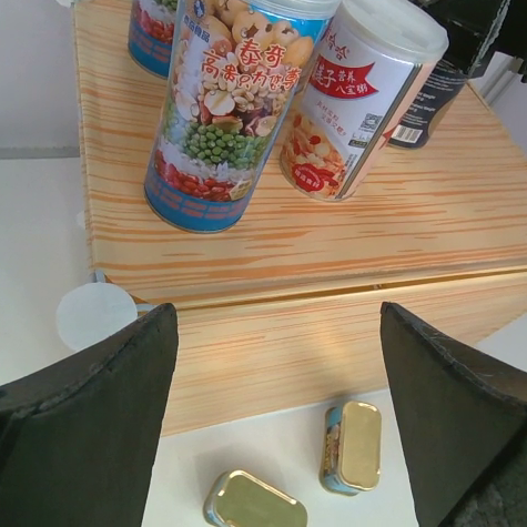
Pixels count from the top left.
Of the pair the counter seen at (458, 206) and the flat tins seen at (352, 444), the one farther out is the flat tins.
A gripper closing on the flat tins seen at (352, 444) needs an opening of about 6.6 cm.
The length of the flat tins seen at (352, 444) is about 10.2 cm.
Measured from the camera, the tall cans seen at (225, 117) is 19.5 cm away.
